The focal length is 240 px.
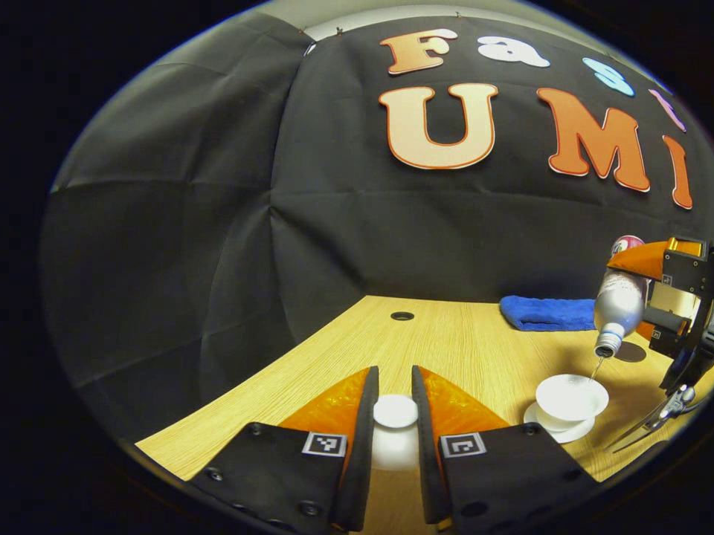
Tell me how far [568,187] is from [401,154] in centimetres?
46.6

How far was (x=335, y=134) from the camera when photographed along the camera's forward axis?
1.968ft

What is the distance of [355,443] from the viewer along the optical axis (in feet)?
0.215

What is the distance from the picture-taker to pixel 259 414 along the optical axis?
21.4 centimetres

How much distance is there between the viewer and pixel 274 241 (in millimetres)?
692

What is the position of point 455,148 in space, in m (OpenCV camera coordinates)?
(0.240, -0.353, 0.503)

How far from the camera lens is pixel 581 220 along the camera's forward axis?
0.404m

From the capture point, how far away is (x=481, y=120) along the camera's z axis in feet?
1.446

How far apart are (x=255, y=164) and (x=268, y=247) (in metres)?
0.279

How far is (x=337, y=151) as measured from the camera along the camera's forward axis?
61.3cm

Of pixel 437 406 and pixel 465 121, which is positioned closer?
pixel 437 406

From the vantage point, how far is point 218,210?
1.607 ft

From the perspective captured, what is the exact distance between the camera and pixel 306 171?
0.642 meters

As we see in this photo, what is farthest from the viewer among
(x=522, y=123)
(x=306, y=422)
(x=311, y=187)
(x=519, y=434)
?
(x=311, y=187)

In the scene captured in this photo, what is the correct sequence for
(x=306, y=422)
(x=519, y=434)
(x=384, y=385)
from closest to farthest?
(x=519, y=434)
(x=306, y=422)
(x=384, y=385)

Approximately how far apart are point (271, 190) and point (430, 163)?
1.519 feet

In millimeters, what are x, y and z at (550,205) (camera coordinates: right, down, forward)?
(483, -190, 441)

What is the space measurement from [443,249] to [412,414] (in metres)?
0.574

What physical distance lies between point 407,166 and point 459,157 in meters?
0.138

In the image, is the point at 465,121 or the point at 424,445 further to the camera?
the point at 465,121

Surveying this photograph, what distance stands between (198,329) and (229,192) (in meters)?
0.375

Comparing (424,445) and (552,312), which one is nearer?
(424,445)

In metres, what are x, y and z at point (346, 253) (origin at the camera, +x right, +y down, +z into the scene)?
(-0.031, -0.046, 0.703)
